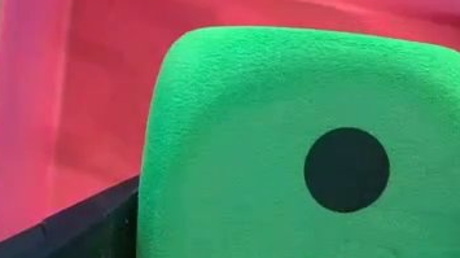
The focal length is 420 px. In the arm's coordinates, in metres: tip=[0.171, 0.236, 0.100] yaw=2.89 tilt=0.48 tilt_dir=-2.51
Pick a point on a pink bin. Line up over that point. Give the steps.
Pink bin: at (55, 31)
Spot straight below the gripper: (315, 186)
Offset right in the picture ≈ -0.081 m
Offset up in the picture ≈ 0.058 m
Picture right, in the arm's axes = (cos(yaw), sin(yaw)) = (cos(2.89), sin(2.89)) = (-0.969, 0.249)
Picture up, in the arm's axes = (-sin(yaw), cos(yaw)) = (-0.249, -0.969)
Move = offset right * picture right + offset up * picture up = -0.081 * (-0.969, 0.249) + 0.058 * (-0.249, -0.969) = (0.064, -0.076) m
Goal = tip + move = (0.171, 0.236) + (0.064, -0.076) = (0.235, 0.160) m
Length of the move = sqrt(0.064^2 + (-0.076)^2) = 0.099 m
Lined up before the move (within 0.02 m)? 0.099 >= 0.02, so no
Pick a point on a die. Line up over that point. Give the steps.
Die: at (322, 218)
Spot straight below the gripper: (315, 186)
Offset right in the picture ≈ -0.011 m
Offset up in the picture ≈ -0.002 m
Picture right, in the arm's axes = (cos(yaw), sin(yaw)) = (cos(2.89), sin(2.89)) = (-0.969, 0.249)
Picture up, in the arm's axes = (-sin(yaw), cos(yaw)) = (-0.249, -0.969)
Move = offset right * picture right + offset up * picture up = -0.011 * (-0.969, 0.249) + (-0.002) * (-0.249, -0.969) = (0.011, -0.001) m
Goal = tip + move = (0.171, 0.236) + (0.011, -0.001) = (0.182, 0.235) m
Length of the move = sqrt(0.011^2 + (-0.001)^2) = 0.011 m
Lined up before the move (within 0.02 m)? 0.011 < 0.02, so yes
